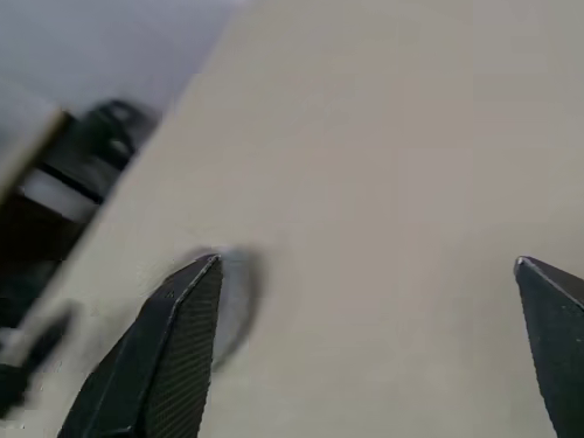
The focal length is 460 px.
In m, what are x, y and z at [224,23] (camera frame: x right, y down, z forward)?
(-0.119, -0.347, 0.814)

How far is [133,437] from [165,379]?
1.0 cm

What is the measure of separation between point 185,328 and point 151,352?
0.010 metres

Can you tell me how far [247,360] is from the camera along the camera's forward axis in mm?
252

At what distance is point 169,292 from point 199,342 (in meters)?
0.011

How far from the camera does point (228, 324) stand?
28.6cm

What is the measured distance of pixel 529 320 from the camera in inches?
3.71

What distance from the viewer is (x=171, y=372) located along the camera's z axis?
0.242 feet

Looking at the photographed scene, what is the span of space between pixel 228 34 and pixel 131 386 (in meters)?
0.829

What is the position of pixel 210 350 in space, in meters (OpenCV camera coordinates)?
(-0.016, 0.027, 0.095)

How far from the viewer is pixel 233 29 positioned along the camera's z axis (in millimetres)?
813

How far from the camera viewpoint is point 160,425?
6.9cm

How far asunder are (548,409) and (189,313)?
0.224 feet

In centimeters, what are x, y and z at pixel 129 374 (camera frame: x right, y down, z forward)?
(-2.4, 2.3, 6.9)

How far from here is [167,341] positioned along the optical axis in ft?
0.245

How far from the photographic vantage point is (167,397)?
0.072m

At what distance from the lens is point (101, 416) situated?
0.064 metres
